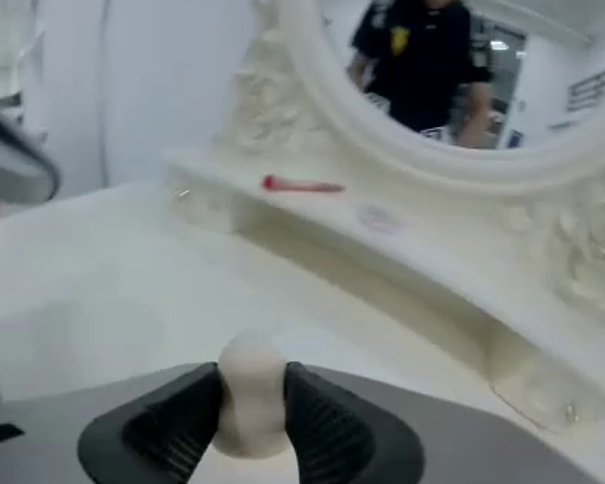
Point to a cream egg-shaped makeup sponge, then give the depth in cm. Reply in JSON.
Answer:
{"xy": [250, 399], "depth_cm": 9.5}

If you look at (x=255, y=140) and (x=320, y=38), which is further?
(x=255, y=140)

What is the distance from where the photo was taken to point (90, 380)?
0.119 meters

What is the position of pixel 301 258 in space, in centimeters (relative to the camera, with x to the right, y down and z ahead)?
(-0.1, 2.3, 32.8)

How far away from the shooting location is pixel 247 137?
38.2 cm

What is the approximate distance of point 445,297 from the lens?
1.015ft

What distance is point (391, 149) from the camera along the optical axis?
11.04 inches

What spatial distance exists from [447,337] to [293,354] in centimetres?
19.5

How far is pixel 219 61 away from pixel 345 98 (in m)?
0.303

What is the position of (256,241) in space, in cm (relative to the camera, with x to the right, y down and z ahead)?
(-6.7, -0.1, 33.9)

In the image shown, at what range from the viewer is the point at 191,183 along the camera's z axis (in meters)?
0.313

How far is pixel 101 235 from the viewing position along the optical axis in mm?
268

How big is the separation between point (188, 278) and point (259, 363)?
0.587ft

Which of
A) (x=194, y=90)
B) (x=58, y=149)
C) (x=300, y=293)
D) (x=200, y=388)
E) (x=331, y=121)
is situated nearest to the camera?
(x=200, y=388)

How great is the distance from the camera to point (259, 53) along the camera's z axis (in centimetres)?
31.8

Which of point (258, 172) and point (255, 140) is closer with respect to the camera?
point (258, 172)

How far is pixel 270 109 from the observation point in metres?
0.338

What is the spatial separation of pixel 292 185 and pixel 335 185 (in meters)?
0.068
